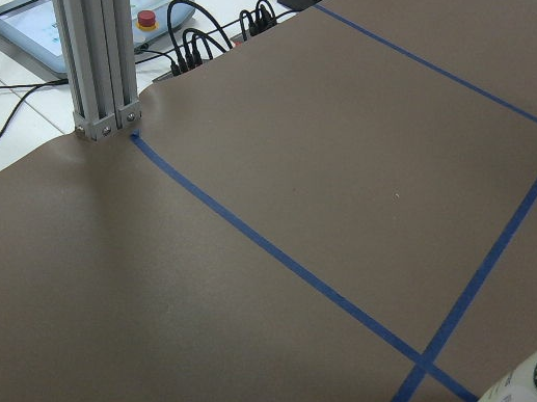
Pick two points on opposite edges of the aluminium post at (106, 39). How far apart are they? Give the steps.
Real size ≈ 7.2 cm
Edges: (60, 44), (133, 37)
Apparent size = √((133 - 60)² + (44 - 37)²) = 73 px
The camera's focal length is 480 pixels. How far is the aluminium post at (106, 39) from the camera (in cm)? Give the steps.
Depth = focal length · real size / apparent size = 480 · 7.2 / 73 = 47.3 cm
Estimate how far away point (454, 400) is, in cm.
37.1
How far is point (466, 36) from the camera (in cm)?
73.5
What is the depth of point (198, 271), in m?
0.42
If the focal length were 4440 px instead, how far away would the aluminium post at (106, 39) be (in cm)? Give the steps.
Depth = focal length · real size / apparent size = 4440 · 7.2 / 73 = 437.9 cm
